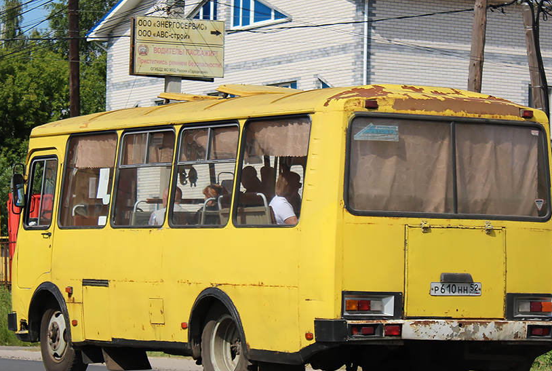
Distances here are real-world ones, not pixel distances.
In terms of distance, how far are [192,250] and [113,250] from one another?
151 centimetres

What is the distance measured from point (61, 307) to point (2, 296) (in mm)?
11845

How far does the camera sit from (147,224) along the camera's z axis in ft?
39.9

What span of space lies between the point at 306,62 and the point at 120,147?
1757 cm

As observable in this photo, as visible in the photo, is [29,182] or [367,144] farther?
[29,182]

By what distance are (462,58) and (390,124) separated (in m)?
20.0

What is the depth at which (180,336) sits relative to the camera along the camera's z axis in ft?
37.8

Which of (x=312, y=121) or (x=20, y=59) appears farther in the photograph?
(x=20, y=59)

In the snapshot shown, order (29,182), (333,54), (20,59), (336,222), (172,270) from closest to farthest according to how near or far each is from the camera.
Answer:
(336,222), (172,270), (29,182), (333,54), (20,59)

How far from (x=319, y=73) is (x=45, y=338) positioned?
1666 cm

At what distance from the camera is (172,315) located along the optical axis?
1165 centimetres

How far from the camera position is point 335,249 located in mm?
9742

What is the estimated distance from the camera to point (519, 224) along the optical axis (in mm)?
10522

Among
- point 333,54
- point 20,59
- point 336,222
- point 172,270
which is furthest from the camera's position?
point 20,59

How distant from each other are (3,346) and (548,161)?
564 inches

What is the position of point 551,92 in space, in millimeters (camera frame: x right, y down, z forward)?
(7328, -2470, 30921)

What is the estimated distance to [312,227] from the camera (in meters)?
9.98

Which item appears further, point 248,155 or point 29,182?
point 29,182

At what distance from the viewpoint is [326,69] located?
2934cm

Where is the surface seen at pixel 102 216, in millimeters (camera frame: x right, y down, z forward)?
(-1924, 346, 12901)

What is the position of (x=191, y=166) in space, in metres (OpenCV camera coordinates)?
(-0.85, -0.19, 11.67)

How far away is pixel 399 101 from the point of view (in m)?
10.3

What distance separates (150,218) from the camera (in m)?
12.1
